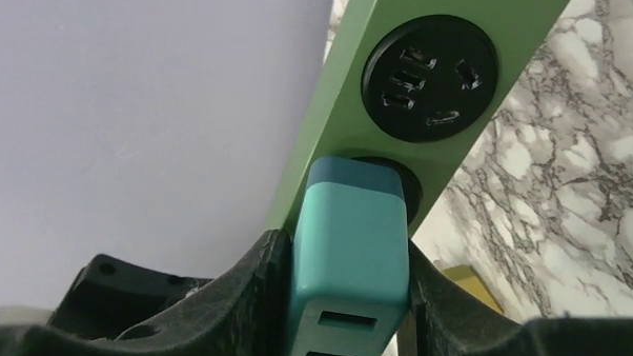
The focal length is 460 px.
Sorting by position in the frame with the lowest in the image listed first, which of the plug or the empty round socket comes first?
the plug
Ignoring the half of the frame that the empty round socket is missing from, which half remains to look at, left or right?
right
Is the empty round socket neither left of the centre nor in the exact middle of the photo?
yes
